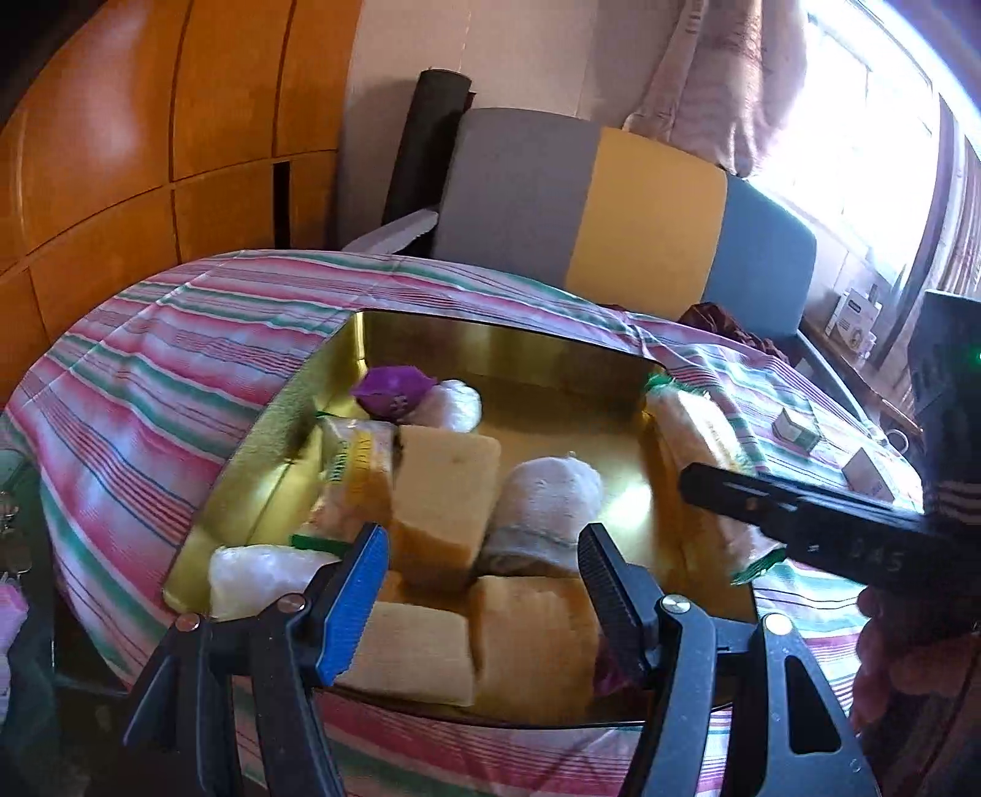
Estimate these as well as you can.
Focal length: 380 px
- need width of the purple wrapper at column 390, row 391
- ~4.1 cm.
